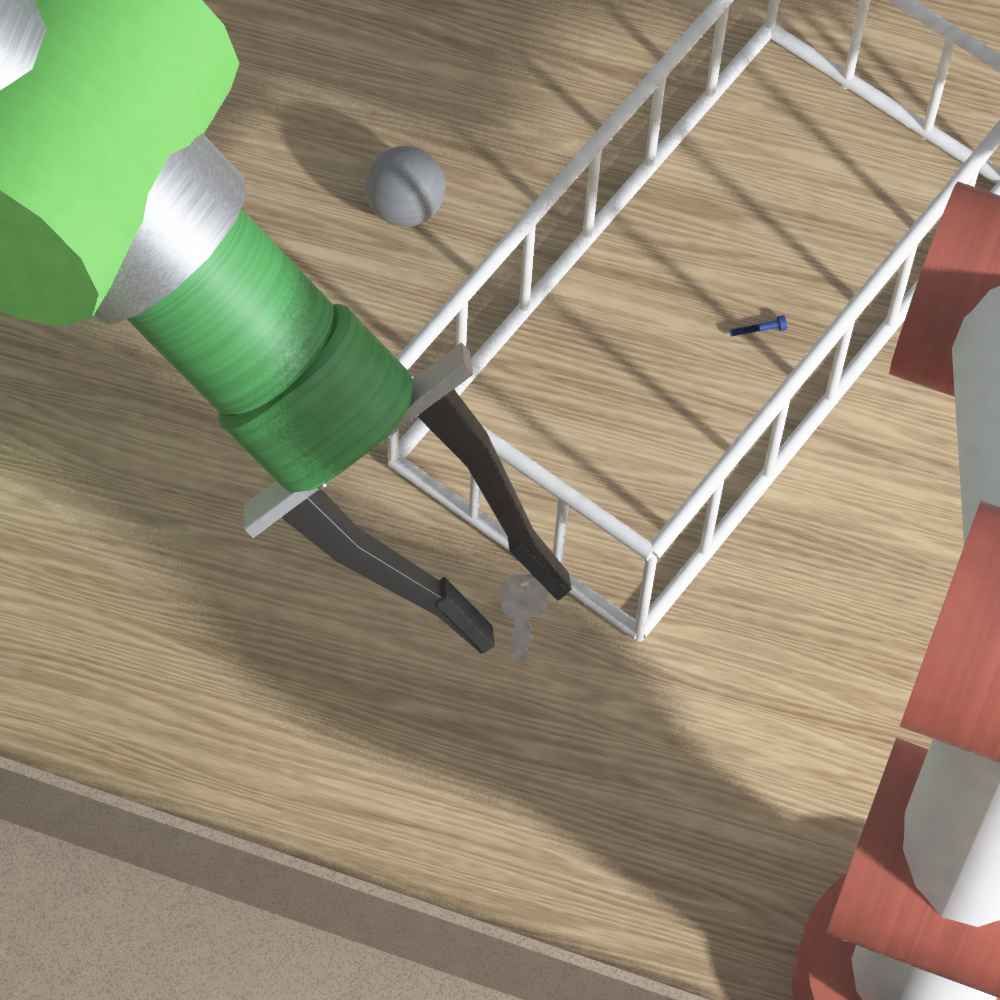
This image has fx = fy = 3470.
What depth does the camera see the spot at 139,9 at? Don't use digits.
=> One hundred thirty-one centimetres.
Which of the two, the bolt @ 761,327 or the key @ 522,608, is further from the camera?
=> The bolt.
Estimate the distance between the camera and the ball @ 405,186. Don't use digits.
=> One hundred sixty-nine centimetres.
